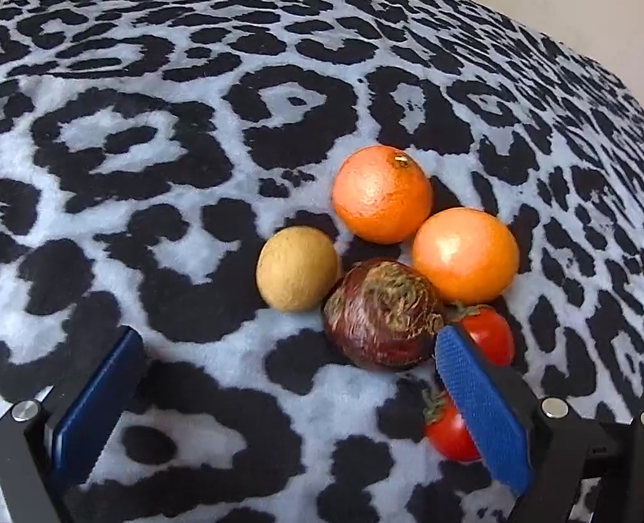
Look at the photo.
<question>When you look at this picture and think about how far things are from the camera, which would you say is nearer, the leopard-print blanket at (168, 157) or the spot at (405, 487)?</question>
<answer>The spot at (405, 487) is nearer.</answer>
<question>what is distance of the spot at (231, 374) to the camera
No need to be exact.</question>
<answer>It's 119 mm away.</answer>
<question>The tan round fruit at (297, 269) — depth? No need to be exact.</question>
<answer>Somewhere near 123 mm.</answer>
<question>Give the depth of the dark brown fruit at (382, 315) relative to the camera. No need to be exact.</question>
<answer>I'd say 118 mm.</answer>
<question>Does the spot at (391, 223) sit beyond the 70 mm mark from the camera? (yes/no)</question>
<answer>Yes</answer>
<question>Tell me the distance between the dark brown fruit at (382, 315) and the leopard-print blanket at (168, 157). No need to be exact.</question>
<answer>111 mm or so.</answer>
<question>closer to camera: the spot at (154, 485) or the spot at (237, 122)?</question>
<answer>That would be the spot at (154, 485).</answer>
